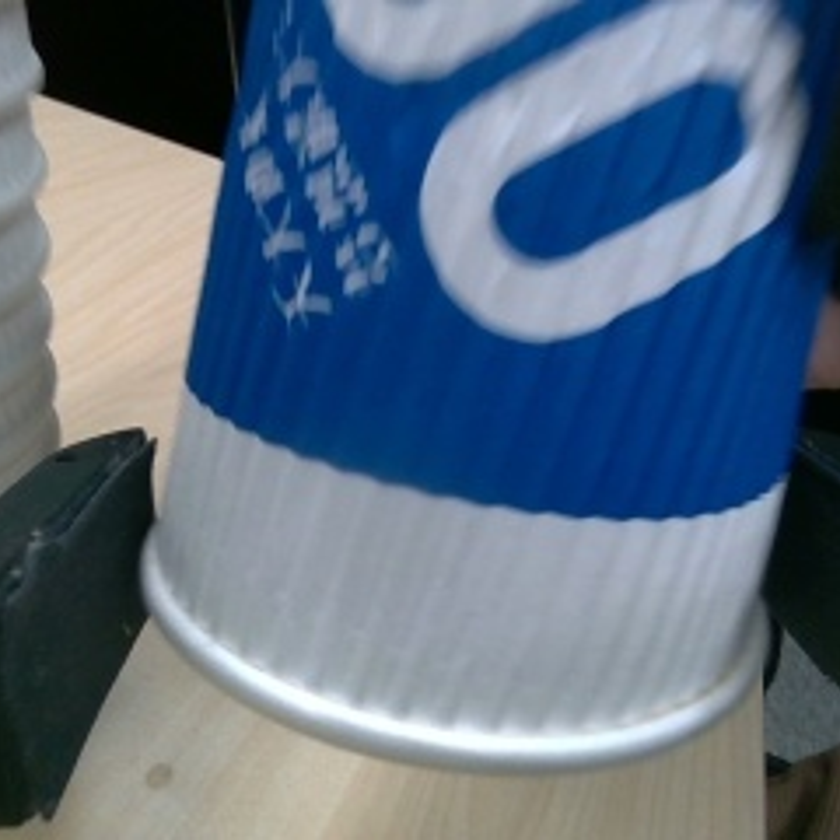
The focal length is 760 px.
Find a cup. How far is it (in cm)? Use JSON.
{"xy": [516, 274], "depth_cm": 6.4}
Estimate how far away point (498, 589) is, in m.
0.071
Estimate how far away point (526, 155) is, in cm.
6.1
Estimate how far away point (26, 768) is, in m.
0.067
